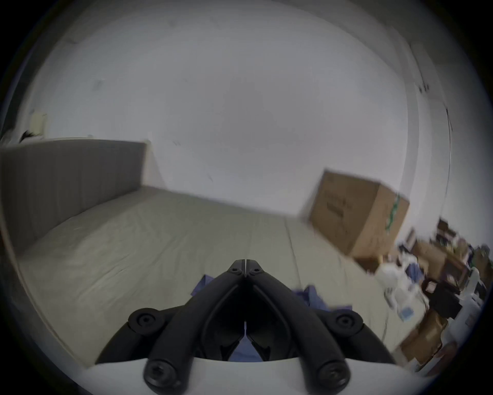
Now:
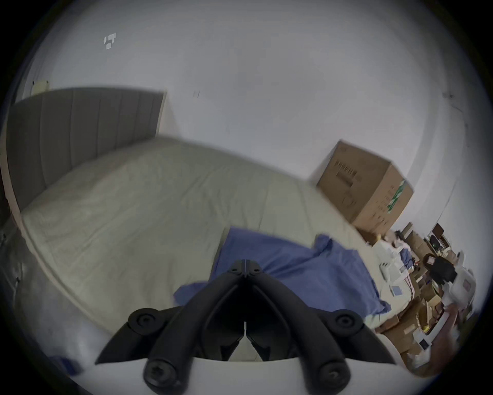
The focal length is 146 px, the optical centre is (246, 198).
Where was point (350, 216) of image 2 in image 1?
[346, 248]
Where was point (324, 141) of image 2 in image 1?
[309, 173]
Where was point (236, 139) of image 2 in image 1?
[220, 185]
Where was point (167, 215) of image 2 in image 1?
[142, 280]
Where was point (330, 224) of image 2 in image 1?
[323, 265]
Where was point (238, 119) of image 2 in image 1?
[219, 165]
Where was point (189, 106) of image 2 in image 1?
[170, 156]
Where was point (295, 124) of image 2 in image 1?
[276, 162]
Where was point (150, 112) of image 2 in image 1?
[133, 164]
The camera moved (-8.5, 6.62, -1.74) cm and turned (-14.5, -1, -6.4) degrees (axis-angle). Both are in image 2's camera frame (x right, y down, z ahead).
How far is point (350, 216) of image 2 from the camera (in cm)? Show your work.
In image 1: (346, 248)
Lens distortion: too large to triangulate
Depth ≈ 80.2 cm
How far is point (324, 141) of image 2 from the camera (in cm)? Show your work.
In image 1: (309, 173)
Lens distortion: too large to triangulate
Depth ≈ 109.5 cm
